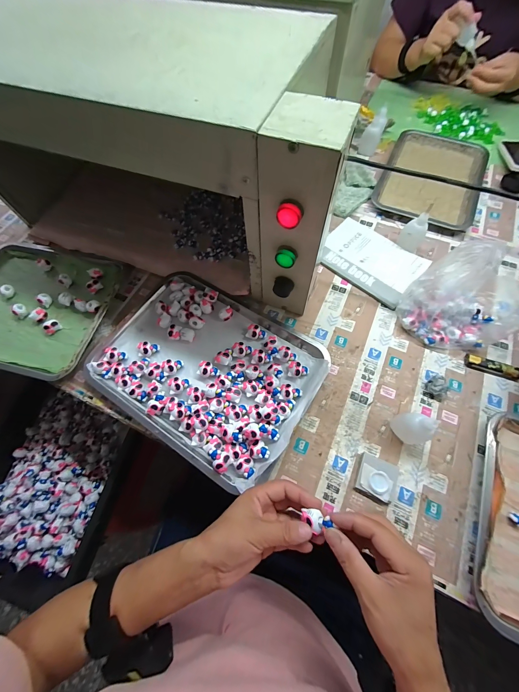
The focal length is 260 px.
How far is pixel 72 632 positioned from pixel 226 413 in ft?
0.850

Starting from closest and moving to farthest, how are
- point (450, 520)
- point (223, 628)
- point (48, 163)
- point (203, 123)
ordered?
point (203, 123), point (223, 628), point (450, 520), point (48, 163)

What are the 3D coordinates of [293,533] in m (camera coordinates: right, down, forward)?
(0.036, 0.195, 0.271)

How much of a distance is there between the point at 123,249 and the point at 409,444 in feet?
2.002

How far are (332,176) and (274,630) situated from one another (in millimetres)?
507

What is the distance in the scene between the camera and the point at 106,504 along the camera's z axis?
1.677ft

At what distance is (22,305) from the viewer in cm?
49.9

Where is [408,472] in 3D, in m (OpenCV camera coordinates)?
(0.213, 0.181, 0.372)

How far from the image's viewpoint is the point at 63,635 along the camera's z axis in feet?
0.811

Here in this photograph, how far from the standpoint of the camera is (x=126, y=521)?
58.4 centimetres

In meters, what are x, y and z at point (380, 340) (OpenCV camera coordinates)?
(0.213, -0.009, 0.457)

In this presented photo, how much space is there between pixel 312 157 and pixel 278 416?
311 millimetres

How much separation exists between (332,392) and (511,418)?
25.2 centimetres

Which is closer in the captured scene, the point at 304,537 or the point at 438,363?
the point at 304,537

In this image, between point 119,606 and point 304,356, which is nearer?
point 119,606

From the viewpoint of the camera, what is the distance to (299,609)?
0.343m

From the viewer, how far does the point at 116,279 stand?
514 millimetres

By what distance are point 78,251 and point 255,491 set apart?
584mm

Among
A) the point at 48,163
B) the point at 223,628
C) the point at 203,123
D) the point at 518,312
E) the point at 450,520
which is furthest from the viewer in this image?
the point at 48,163

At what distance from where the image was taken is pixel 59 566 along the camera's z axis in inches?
20.28

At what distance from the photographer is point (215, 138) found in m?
0.259

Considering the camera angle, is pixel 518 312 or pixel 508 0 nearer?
pixel 518 312

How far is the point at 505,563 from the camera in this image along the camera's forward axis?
321 mm
